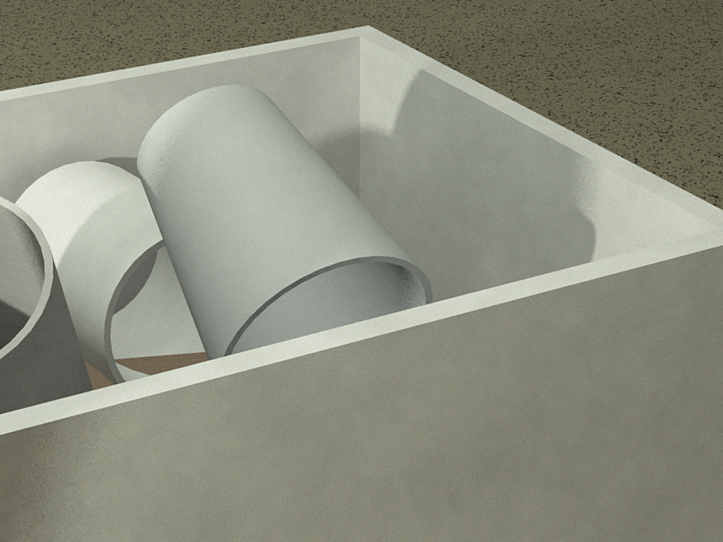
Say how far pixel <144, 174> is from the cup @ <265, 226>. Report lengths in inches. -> 3.2 inches
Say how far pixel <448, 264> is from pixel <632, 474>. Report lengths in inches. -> 8.2 inches
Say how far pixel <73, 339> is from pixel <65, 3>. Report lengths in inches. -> 42.6 inches
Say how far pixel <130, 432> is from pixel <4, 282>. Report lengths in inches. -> 5.8 inches
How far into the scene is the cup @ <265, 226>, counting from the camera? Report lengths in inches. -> 28.9 inches
